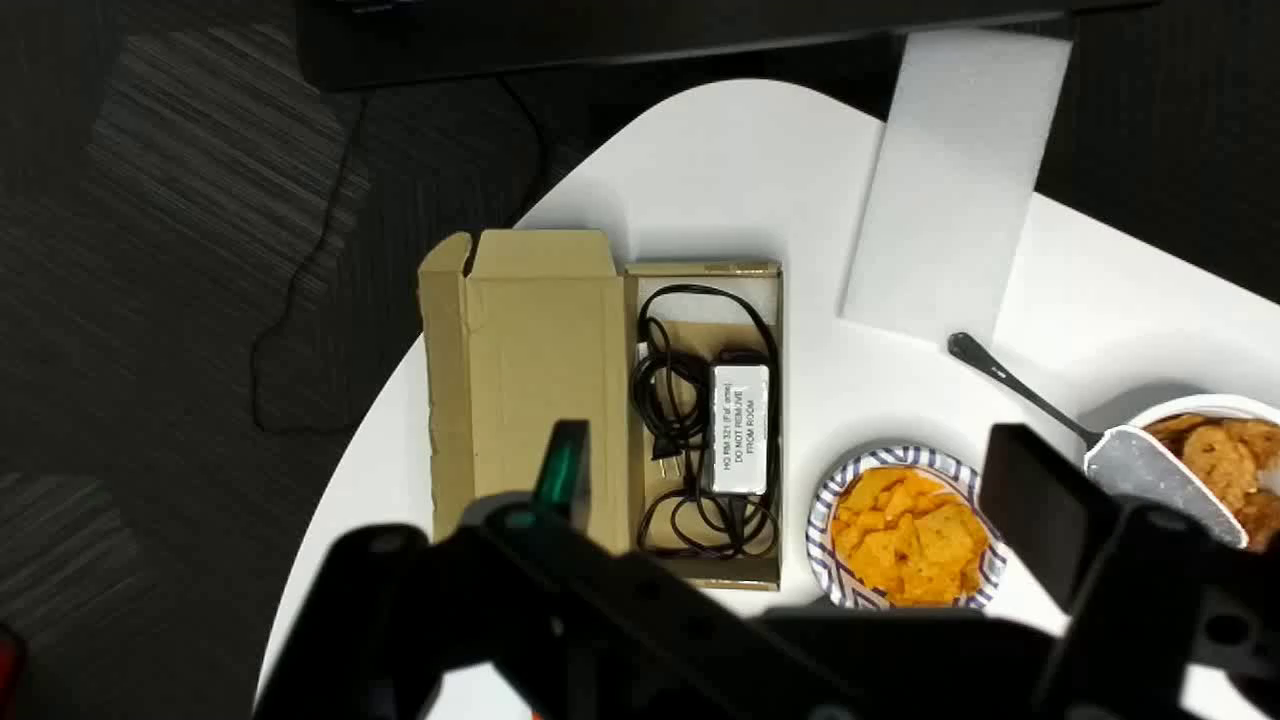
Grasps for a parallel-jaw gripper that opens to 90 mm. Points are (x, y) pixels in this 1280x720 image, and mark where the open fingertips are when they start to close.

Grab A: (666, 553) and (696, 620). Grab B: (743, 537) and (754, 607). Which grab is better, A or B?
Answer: B

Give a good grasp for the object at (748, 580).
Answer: [[737, 550], [745, 593]]

